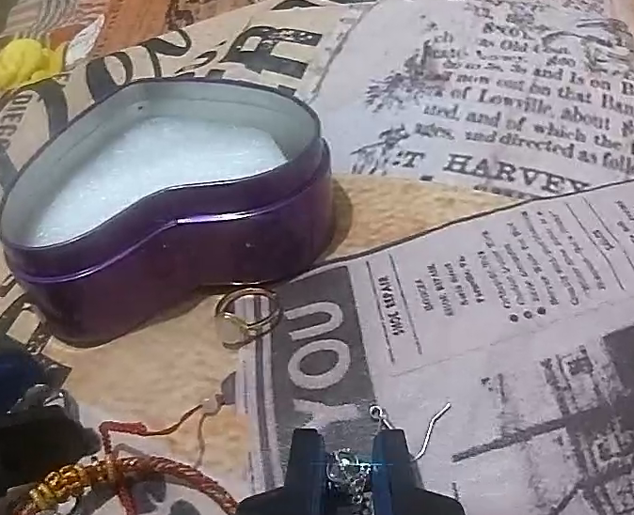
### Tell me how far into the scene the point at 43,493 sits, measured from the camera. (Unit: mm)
The point at 43,493 sits about 116 mm away.

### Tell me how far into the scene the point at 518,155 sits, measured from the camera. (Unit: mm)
The point at 518,155 sits about 188 mm away.

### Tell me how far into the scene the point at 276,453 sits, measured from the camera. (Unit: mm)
The point at 276,453 sits about 127 mm away.

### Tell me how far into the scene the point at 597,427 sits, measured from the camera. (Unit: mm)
The point at 597,427 sits about 116 mm away.

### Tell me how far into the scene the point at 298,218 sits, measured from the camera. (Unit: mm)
The point at 298,218 sits about 161 mm away.

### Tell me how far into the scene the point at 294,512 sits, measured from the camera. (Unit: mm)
The point at 294,512 sits about 88 mm away.

